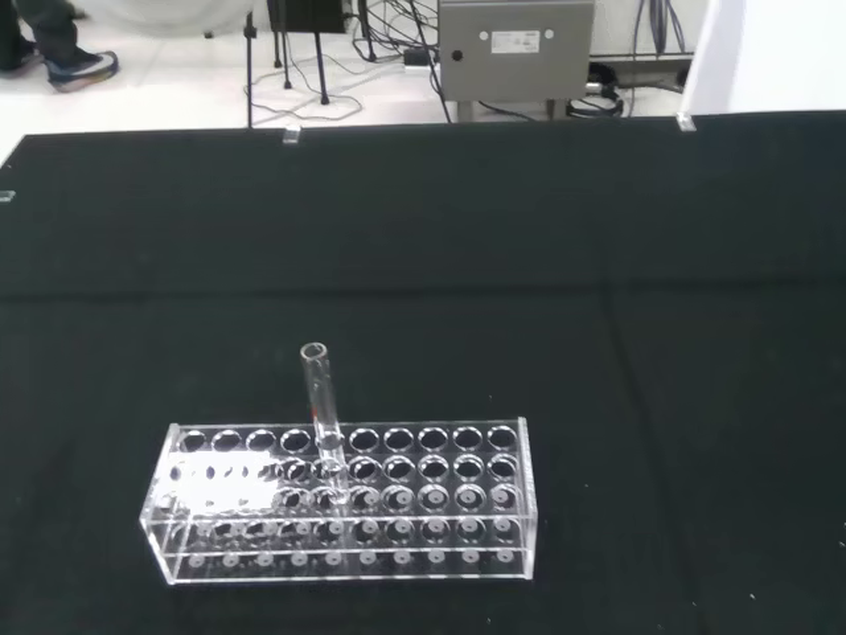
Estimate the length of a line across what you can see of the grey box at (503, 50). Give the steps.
Physical size ≈ 40.2 cm
Edges: (442, 50), (588, 50)
Apparent size = 588 − 442 = 146 px
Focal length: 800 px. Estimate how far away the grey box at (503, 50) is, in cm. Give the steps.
Depth = focal length × physical size ÷ apparent size = 800 × 40.2 ÷ 146 = 220.3 cm
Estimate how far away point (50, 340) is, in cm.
74.8
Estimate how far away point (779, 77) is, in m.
1.617
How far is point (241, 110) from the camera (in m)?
2.745
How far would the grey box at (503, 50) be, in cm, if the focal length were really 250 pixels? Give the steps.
Depth = focal length × physical size ÷ apparent size = 250 × 40.2 ÷ 146 = 68.8 cm
